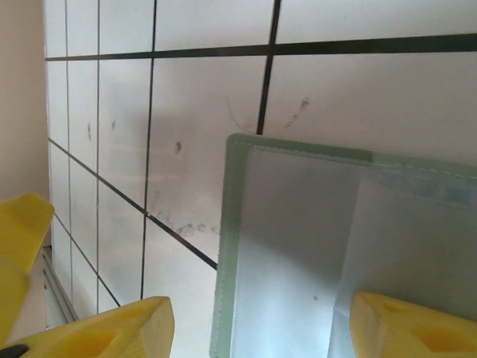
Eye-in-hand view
Question: How far ahead of your fingertips is the sage-green folding card holder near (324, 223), counting only the way the gripper faces (cm)?
Answer: 2.3 centimetres ahead.

Question: left shift needed to align gripper with the sage-green folding card holder?
Answer: nope

Question: What's the image-vertical offset of the sage-green folding card holder from the gripper's line in the wrist camera (cm)?
Answer: Approximately 1.6 centimetres up.

